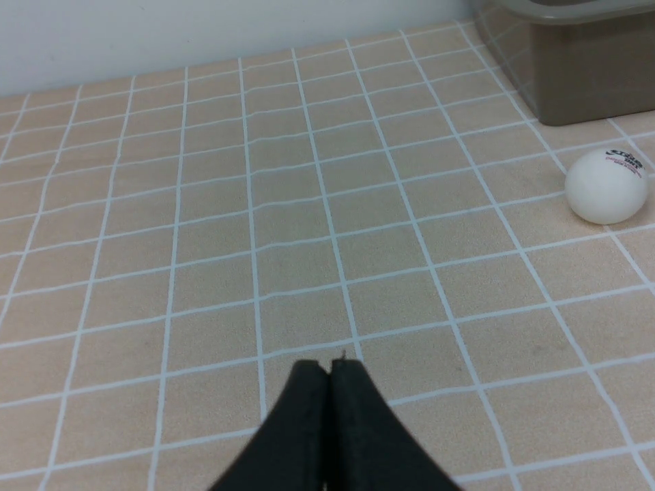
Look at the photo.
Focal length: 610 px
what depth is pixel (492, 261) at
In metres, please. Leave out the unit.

0.312

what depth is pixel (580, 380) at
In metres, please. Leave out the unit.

0.259

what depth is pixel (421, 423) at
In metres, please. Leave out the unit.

0.253

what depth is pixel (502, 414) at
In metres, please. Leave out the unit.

0.251

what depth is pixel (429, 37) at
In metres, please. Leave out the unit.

0.508

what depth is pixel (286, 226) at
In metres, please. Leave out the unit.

0.355

